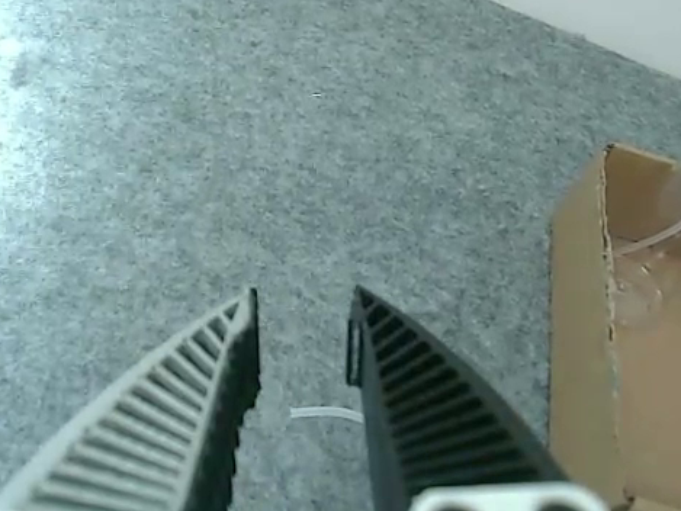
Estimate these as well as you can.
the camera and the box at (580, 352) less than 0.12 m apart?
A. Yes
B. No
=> B. No
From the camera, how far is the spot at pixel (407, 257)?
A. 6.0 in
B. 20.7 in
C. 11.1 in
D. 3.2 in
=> C. 11.1 in
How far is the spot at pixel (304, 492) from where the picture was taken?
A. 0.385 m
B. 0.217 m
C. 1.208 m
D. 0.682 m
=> B. 0.217 m
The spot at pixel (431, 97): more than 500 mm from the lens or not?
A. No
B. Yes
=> A. No
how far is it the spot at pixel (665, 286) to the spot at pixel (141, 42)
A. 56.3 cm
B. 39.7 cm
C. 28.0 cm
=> C. 28.0 cm
